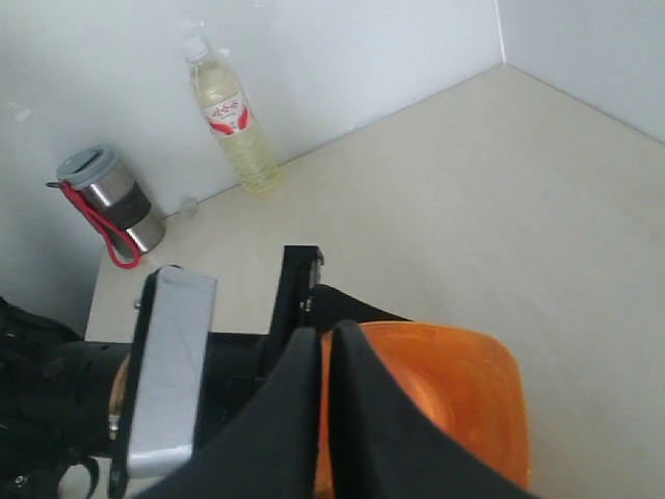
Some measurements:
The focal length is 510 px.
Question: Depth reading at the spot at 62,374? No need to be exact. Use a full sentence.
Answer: The spot at 62,374 sits 27 cm from the camera.

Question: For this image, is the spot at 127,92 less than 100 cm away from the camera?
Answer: yes

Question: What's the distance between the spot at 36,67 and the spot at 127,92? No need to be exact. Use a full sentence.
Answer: The vector from the spot at 36,67 to the spot at 127,92 has a length of 11 cm.

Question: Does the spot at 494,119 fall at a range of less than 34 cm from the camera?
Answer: no

